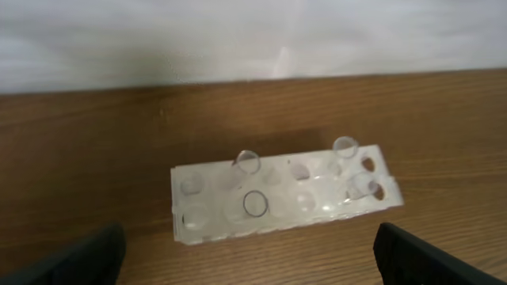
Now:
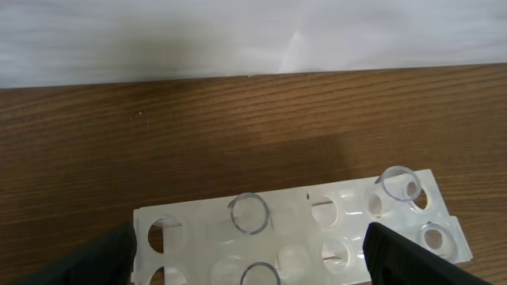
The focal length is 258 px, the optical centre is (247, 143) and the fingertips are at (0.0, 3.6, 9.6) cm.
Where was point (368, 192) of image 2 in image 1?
[332, 163]
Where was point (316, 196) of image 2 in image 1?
[295, 163]
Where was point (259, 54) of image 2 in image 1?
[255, 64]
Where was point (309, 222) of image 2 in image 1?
[289, 177]
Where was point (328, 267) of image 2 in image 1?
[301, 208]
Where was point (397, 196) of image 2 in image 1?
[344, 155]
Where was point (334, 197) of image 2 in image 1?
[307, 163]
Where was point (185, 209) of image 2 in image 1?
[205, 168]
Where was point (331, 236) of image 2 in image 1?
[305, 189]
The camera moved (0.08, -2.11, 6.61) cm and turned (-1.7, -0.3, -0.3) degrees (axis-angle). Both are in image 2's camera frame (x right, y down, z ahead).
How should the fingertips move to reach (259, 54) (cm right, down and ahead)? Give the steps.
In image 1: (255, 64)
Lens distortion: small
Corrected for the turn = (255, 64) rotated by (1.7, 0.3, 0.3) degrees = (257, 56)
Shift in x = 257 - 259 = -2 px, too small to triangulate
Depth ≈ 25.5 cm
Right of the camera = (x - centre x) · depth / focal length = (259 - 247) · 25.5 / 258 = 1.2 cm
Down from the camera = (y - centre y) · depth / focal length = (54 - 143) · 25.5 / 258 = -8.8 cm
From the fingertips = (right, down, depth) - fingertips = (1.2, -8.8, 25.5) - (0.0, 3.6, 9.6) = (1.2, -12.4, 15.9) cm
Between the fingers? no
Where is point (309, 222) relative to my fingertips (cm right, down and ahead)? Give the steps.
In image 1: (289, 177)
Lens distortion: small
Corrected for the turn = (289, 177) rotated by (1.7, 0.3, 0.3) degrees = (290, 169)
Shift in y = 169 - 222 = -53 px
Pixels from centre = 169 - 143 = 26 px
Depth = (focal length · move down - pixels from centre · move ahead) / shift = (258 · (-2.11) - 26 · 6.61) / (-53) = (-544.38 - 171.86) / (-53) = -716.24 / (-53) = 13.5 cm
Right of the camera = (x - centre x) · depth / focal length = (309 - 247) · 13.5 / 258 = 3.2 cm
Down from the camera = (y - centre y) · depth / focal length = (222 - 143) · 13.5 / 258 = 4.1 cm
From the fingertips = (right, down, depth) - fingertips = (3.2, 4.1, 13.5) - (0.0, 3.6, 9.6) = (3.2, 0.5, 3.9) cm
Between the fingers? no
